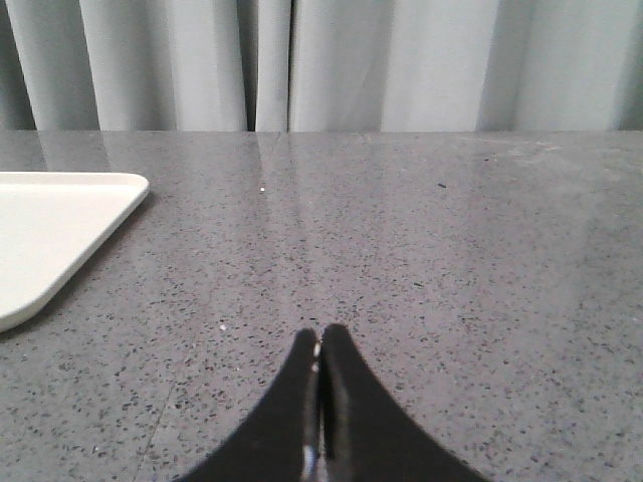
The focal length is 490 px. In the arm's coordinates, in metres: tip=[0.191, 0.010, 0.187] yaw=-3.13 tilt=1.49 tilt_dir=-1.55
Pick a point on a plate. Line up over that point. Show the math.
Plate: at (51, 226)
Going straight down, the gripper lands: below the picture
Offset right in the picture ≈ -0.206 m
Offset up in the picture ≈ 0.239 m
Picture right, in the arm's axes = (cos(yaw), sin(yaw)) = (cos(-3.13), sin(-3.13)) = (-1.000, -0.012)
Picture up, in the arm's axes = (-sin(yaw), cos(yaw)) = (0.012, -1.000)
Move = offset right × picture right + offset up × picture up = -0.206 × (-1.000, -0.012) + 0.239 × (0.012, -1.000) = (0.209, -0.237) m
Goal = tip + move = (0.191, 0.010) + (0.209, -0.237) = (0.400, -0.227) m
Length of the move = √(0.209² + (-0.237)²) = 0.316 m
Lined up before moving (within 0.02 m)? 0.316 ≥ 0.02, so no
